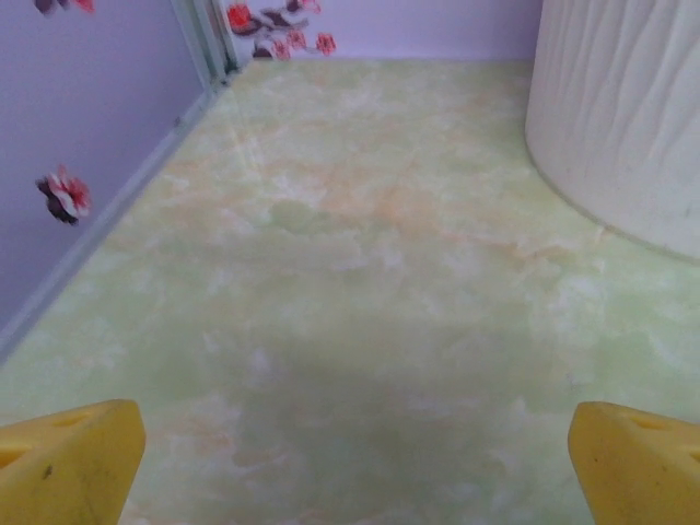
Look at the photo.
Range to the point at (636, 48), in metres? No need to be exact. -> In camera coordinates, the point at (636, 48) has a depth of 0.17 metres.
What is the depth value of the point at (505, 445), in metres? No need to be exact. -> The distance between the lens and the point at (505, 445) is 0.17 metres.
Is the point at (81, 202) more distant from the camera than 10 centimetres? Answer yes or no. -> Yes
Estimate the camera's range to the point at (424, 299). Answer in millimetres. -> The camera sees the point at (424, 299) at a depth of 216 millimetres.
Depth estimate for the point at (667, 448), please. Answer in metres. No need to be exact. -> The point at (667, 448) sits 0.07 metres from the camera.
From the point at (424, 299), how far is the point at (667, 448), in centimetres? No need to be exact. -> The segment joining the point at (424, 299) and the point at (667, 448) has a length of 15 centimetres.
